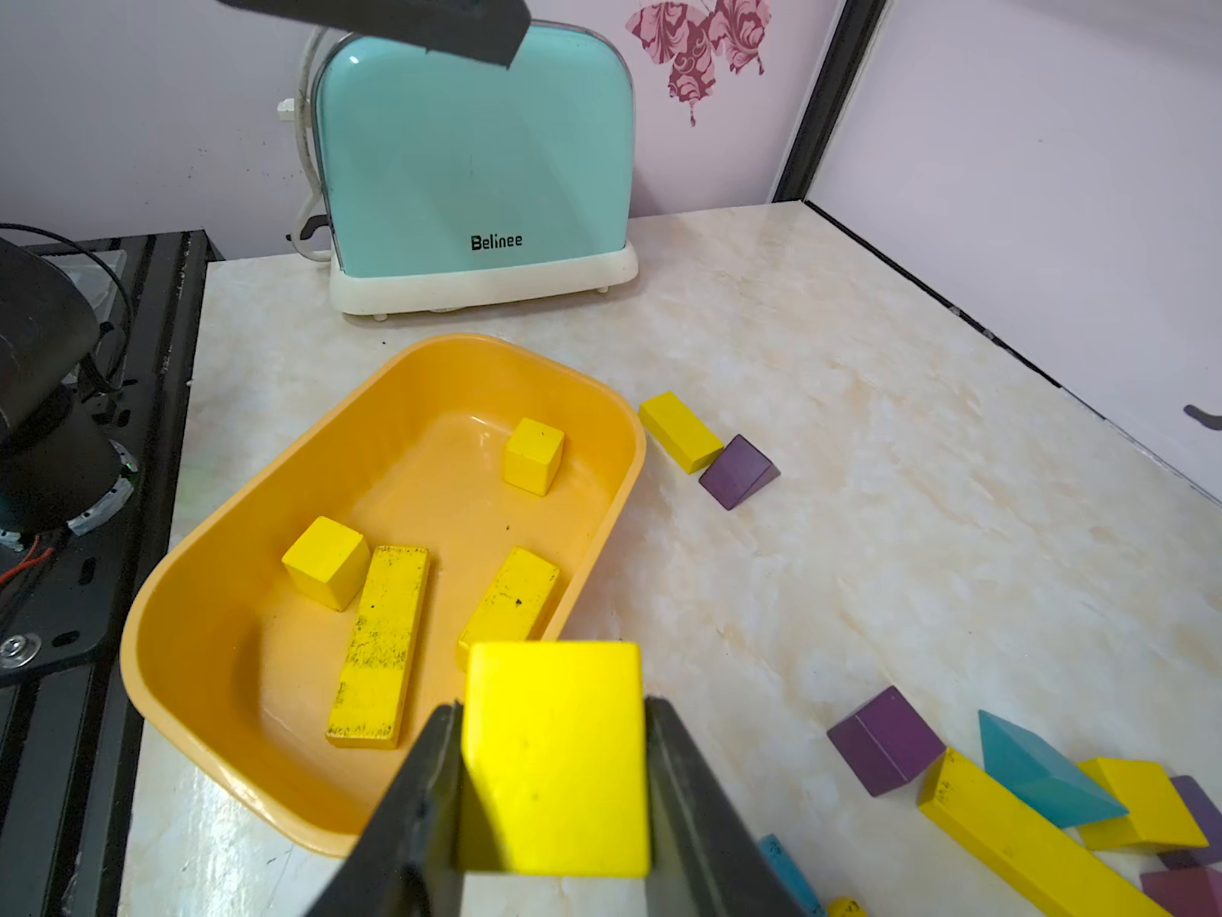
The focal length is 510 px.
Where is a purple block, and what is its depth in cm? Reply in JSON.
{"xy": [886, 740], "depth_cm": 23.1}
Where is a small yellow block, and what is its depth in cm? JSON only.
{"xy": [1155, 829], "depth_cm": 21.8}
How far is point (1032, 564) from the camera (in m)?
0.335
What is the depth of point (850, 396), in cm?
43.0
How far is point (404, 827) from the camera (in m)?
0.063
